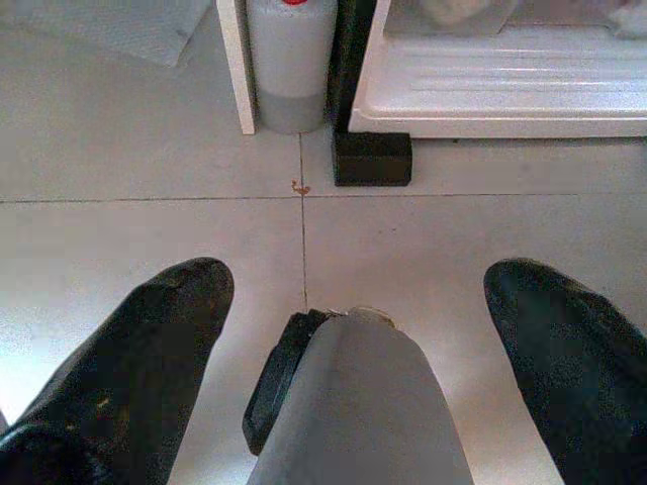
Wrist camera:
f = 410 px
Find how much deeper the surface at (352, 86) is than the surface at (589, 298) in this image. A rough figure will do. 40 centimetres
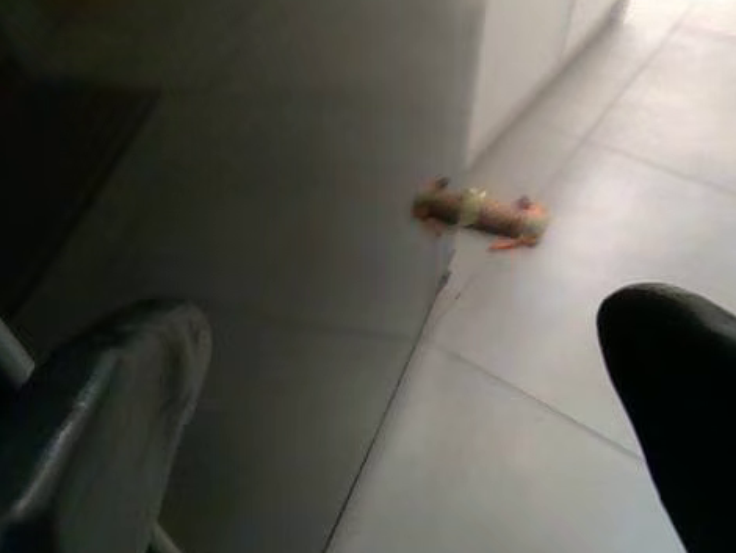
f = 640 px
Find how much deeper the surface at (420, 406) is than the surface at (140, 513) in this image. A rough figure will do. 73 centimetres
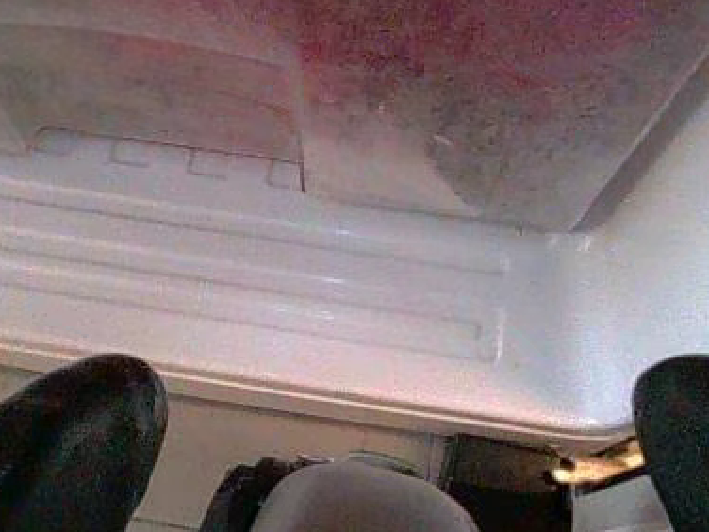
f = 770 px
Find how much deeper the surface at (676, 248) is than the surface at (572, 44) in this image. A rough figure will do. 6 centimetres
